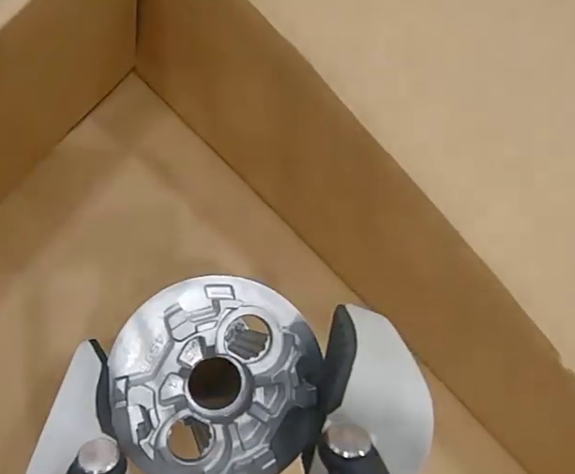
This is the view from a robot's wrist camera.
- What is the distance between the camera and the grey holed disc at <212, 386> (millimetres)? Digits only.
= 113
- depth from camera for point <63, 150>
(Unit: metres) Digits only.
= 0.169
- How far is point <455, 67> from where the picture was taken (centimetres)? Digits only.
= 13.0
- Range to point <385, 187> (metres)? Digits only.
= 0.134
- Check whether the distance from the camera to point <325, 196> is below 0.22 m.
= Yes
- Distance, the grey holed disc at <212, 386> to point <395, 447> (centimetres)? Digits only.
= 4.7
